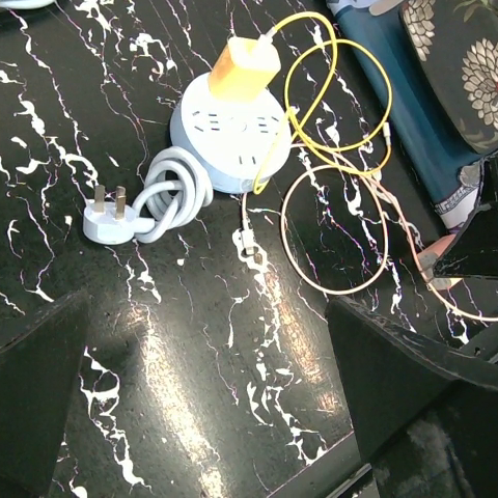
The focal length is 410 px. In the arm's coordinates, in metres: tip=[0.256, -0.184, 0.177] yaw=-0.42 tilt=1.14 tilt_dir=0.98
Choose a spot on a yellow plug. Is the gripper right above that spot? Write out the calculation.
Yellow plug: pixel (248, 64)
Spot straight below the gripper: (132, 328)
Offset right in the image ≈ 0.059 m
Offset up in the image ≈ 0.186 m
Image right, in the arm's axes = (cos(yaw), sin(yaw)) = (cos(-0.42), sin(-0.42)) = (0.913, -0.408)
Image up, in the arm's axes = (-sin(yaw), cos(yaw)) = (0.408, 0.913)
Move = offset right * image right + offset up * image up = 0.059 * (0.913, -0.408) + 0.186 * (0.408, 0.913) = (0.130, 0.146) m
Goal = tip + move = (0.256, -0.184) + (0.130, 0.146) = (0.386, -0.038) m
Length of the move = sqrt(0.130^2 + 0.146^2) = 0.195 m
Lined up (within 0.02 m)? 0.195 >= 0.02, so no
